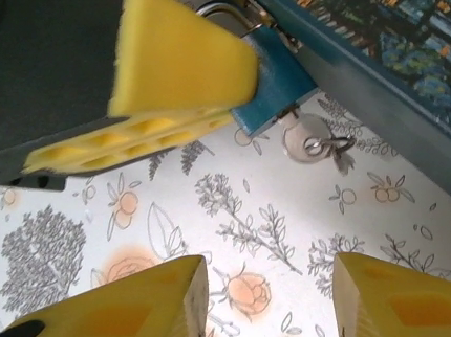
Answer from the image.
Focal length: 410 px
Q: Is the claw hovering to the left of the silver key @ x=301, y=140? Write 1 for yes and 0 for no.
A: 1
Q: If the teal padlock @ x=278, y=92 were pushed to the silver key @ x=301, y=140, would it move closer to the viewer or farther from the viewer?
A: Farther
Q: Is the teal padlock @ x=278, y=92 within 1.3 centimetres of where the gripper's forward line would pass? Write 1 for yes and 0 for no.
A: 0
